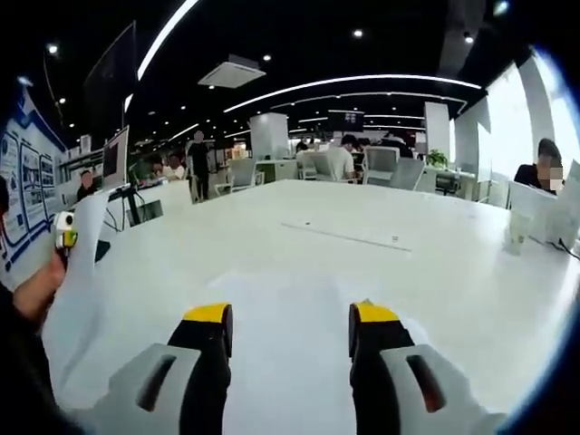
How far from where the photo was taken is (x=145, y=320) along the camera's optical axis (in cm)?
16.2

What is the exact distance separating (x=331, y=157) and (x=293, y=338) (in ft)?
7.05

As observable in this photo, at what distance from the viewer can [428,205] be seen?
551 millimetres

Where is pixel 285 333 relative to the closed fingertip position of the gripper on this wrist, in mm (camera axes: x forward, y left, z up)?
(38, 17, -59)

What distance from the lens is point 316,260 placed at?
0.971ft

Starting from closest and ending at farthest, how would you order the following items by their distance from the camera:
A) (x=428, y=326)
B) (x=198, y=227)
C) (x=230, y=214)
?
(x=428, y=326)
(x=198, y=227)
(x=230, y=214)

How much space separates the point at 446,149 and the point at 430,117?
3.203 feet

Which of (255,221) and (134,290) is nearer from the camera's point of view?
(134,290)

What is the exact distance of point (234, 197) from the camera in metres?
0.78

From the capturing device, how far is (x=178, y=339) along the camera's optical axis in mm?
65

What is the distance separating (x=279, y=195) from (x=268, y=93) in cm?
456.4

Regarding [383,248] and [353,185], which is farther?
[353,185]

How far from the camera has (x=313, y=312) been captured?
0.19m

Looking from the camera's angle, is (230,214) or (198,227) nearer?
(198,227)

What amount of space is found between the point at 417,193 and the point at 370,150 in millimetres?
1500

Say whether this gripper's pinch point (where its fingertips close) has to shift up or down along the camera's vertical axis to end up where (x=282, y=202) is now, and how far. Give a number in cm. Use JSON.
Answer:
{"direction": "up", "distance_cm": 11.4}

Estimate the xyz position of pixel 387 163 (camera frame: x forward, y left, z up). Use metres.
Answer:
(1.942, -1.124, 0.652)

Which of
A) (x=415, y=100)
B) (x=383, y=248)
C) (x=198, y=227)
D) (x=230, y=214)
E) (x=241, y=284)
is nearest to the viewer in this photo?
(x=241, y=284)

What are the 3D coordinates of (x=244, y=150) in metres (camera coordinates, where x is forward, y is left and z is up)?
(5.268, 1.363, 2.036)

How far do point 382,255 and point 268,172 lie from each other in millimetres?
3704

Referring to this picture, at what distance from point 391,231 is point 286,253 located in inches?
9.23

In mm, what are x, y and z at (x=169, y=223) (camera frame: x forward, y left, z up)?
(506, 376, -11)

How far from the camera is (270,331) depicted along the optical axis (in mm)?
170

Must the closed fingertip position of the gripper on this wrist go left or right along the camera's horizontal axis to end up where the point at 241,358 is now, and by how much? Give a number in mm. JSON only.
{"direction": "left", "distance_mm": 56}

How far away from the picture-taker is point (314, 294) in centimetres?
22.1

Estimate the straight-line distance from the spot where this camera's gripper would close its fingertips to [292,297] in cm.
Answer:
10.0

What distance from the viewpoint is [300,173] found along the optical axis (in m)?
3.61
